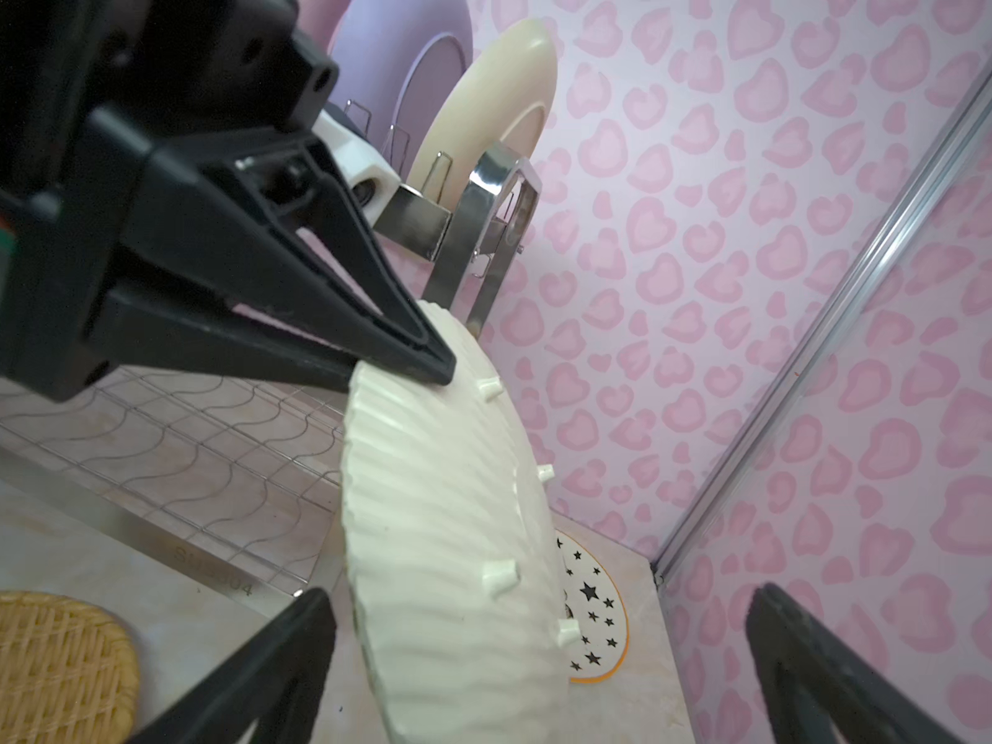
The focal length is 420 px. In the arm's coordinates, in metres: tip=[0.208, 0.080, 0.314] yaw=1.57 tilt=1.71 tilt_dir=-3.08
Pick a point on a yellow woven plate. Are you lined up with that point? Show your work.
Yellow woven plate: at (43, 675)
Going straight down, the gripper lands at: (501, 679)
Offset right in the image ≈ -0.212 m
Offset up in the image ≈ 0.117 m
Image right, in the arm's axes = (cos(yaw), sin(yaw)) = (cos(1.57), sin(1.57)) = (0.001, 1.000)
Image up, in the arm's axes = (-sin(yaw), cos(yaw)) = (-1.000, 0.001)
Move = offset right × image right + offset up × image up = -0.212 × (0.001, 1.000) + 0.117 × (-1.000, 0.001) = (-0.117, -0.212) m
Goal = tip + move = (0.208, 0.080) + (-0.117, -0.212) = (0.091, -0.132) m
Length of the move = √((-0.117)² + (-0.212)²) = 0.242 m
Lined up (within 0.02 m)? 0.242 ≥ 0.02, so no
